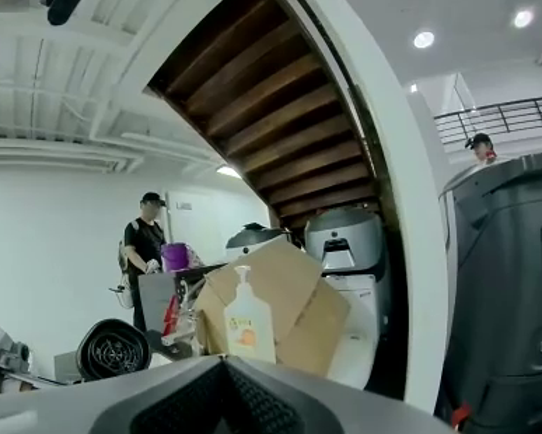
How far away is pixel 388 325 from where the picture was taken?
1194 millimetres

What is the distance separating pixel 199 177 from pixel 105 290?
240.4 centimetres

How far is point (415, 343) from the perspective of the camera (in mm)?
488

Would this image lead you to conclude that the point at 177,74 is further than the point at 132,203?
No

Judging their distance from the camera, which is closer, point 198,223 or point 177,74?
point 177,74

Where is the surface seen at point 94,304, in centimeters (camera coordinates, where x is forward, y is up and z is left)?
(172.8, -93.9, 198.4)

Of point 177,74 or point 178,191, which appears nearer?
point 177,74

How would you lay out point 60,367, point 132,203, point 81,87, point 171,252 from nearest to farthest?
point 60,367
point 171,252
point 81,87
point 132,203

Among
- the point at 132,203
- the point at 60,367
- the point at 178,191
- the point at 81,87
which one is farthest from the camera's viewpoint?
the point at 178,191

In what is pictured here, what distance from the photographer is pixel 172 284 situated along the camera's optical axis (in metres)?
0.96

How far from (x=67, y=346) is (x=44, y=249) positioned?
3.680 ft

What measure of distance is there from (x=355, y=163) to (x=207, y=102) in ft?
4.95

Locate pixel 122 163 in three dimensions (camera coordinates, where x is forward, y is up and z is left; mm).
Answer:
(2276, 761, 1821)

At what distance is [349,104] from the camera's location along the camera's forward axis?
166.1 centimetres

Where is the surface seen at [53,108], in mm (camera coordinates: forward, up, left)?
(1395, 1255, 2076)

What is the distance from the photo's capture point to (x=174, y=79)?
1598 mm

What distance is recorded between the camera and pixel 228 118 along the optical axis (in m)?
1.87

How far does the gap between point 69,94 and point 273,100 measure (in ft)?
5.78

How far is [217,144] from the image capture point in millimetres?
2131

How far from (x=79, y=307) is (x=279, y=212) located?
2.74 meters

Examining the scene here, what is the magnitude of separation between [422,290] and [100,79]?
2.54 metres

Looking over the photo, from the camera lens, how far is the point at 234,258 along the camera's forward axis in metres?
1.71

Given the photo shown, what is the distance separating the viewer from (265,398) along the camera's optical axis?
6.4 centimetres
